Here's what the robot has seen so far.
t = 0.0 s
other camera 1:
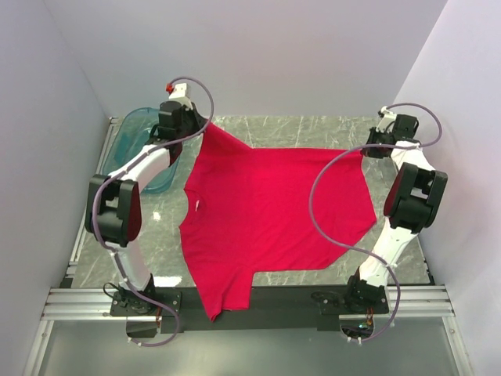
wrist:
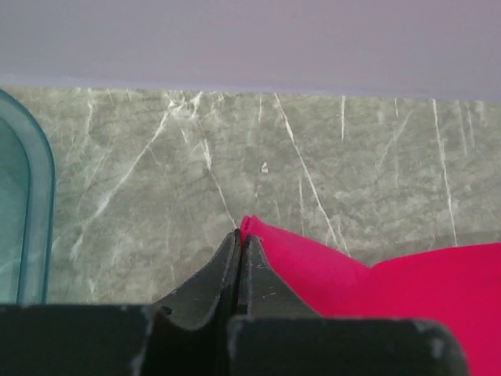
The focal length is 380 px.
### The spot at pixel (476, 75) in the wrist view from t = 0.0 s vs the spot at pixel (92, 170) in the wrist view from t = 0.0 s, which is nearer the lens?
The spot at pixel (92, 170) in the wrist view from t = 0.0 s

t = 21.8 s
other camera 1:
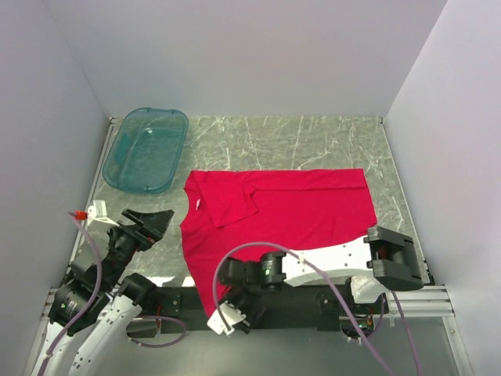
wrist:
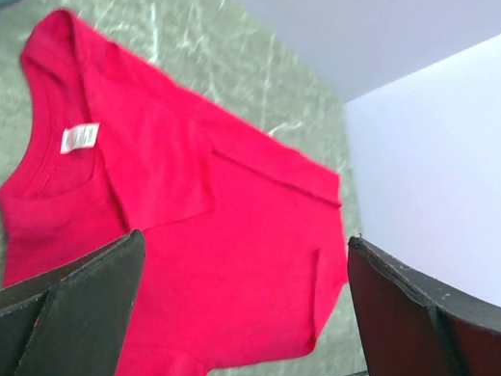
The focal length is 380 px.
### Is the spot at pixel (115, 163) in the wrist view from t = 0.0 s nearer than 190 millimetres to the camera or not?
No

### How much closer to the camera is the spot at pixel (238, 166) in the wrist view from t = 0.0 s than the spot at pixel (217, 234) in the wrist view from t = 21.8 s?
133 millimetres

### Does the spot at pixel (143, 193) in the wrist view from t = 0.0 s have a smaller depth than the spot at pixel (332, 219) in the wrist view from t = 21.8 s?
Yes

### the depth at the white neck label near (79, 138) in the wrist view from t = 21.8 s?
About 363 millimetres

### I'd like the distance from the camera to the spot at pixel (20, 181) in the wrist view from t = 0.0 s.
About 308 millimetres

